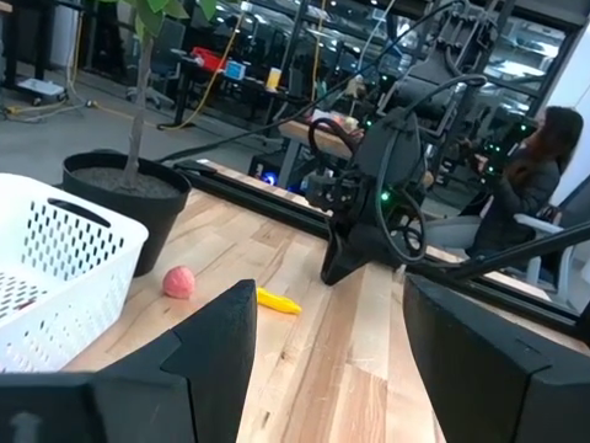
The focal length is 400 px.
> Along the viewing direction, how far away is the spot at pixel (424,288)? (Unit: centimeters) Format: JSON
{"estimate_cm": 9.5}
> At what distance from the camera does the spot at pixel (183,46) appear? (Unit: centimeters) Format: JSON
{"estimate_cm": 449.2}
> Hey, which is nearer the camera, the spot at pixel (420,86) or the spot at pixel (452,415)? Format: JSON
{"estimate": "spot at pixel (452,415)"}
